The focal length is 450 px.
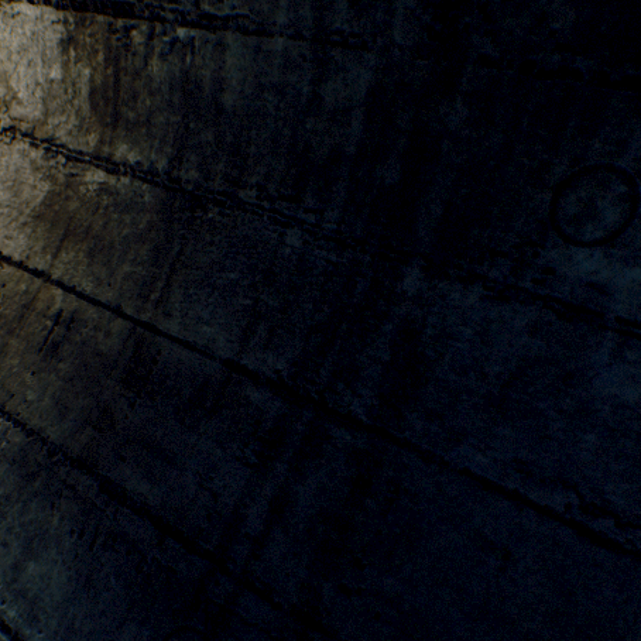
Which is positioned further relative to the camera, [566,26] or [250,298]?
[250,298]

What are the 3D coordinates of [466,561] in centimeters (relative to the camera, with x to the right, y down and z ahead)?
(24, 39, 69)

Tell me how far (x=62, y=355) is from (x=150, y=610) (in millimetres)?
615

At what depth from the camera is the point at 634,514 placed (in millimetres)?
644

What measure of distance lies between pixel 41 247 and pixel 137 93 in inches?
18.2

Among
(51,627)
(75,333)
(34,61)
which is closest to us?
(51,627)

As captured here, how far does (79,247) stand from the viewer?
1.17 meters

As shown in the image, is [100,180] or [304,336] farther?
[100,180]

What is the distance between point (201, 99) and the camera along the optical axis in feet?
3.36

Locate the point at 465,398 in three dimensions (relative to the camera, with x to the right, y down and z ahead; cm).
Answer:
(25, 14, 77)

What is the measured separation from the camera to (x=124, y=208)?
1135 millimetres

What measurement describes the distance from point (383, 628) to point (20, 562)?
29.9 inches

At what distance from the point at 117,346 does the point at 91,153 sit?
20.0 inches

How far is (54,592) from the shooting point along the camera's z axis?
853mm

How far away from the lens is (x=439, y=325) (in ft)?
2.66

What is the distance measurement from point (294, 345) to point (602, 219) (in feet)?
1.84

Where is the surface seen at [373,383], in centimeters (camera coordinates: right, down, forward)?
(10, 12, 83)

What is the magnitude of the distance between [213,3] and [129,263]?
558 millimetres

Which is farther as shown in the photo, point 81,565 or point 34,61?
point 34,61

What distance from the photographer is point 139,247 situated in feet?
3.60

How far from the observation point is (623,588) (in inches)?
24.4

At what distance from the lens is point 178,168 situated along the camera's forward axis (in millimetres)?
1071

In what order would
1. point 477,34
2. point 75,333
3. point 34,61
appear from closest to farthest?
point 477,34, point 75,333, point 34,61
